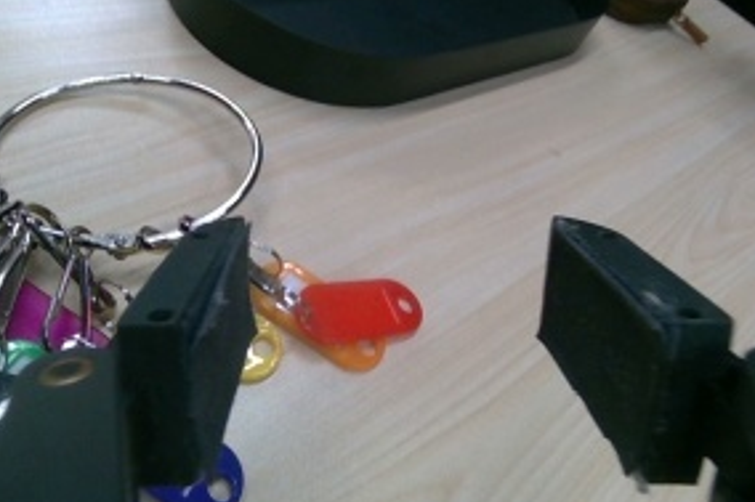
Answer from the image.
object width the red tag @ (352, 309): 2 centimetres.
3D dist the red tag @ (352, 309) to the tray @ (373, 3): 20 centimetres.
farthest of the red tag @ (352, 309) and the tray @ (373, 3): The tray.
